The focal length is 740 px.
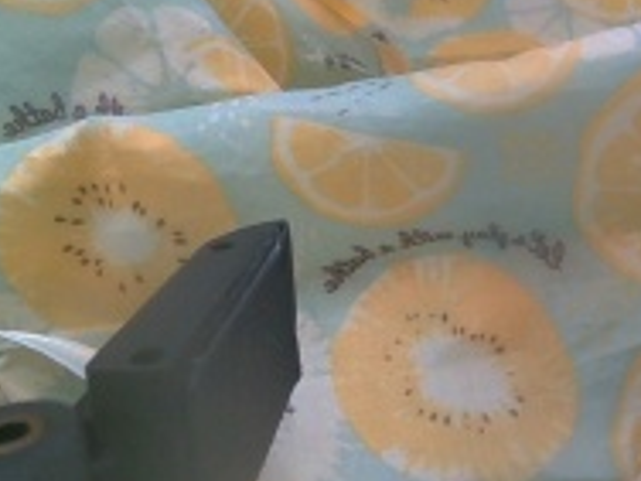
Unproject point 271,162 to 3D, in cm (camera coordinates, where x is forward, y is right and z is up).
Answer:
(13.9, -0.8, 1.4)

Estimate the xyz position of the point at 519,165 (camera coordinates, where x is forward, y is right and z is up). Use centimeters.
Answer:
(13.7, 3.8, 1.4)

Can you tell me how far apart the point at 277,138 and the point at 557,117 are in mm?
52

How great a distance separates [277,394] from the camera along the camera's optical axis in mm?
97

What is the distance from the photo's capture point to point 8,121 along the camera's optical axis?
191 mm

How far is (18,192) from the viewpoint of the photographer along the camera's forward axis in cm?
15.6

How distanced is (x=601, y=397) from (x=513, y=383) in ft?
0.057

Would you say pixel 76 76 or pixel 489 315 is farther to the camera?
pixel 76 76

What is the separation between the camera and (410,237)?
145 mm

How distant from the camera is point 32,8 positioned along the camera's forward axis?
0.192 m

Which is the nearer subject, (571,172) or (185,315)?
(185,315)

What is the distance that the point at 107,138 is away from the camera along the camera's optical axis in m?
0.155

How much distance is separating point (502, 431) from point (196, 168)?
0.074 m

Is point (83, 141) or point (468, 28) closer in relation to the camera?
point (83, 141)

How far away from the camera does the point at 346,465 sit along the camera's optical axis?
0.445ft

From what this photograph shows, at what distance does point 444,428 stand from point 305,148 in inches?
2.29

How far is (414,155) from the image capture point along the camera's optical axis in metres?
0.140

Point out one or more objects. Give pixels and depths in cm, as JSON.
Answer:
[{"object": "cloth", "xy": [472, 155], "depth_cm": 13.8}]
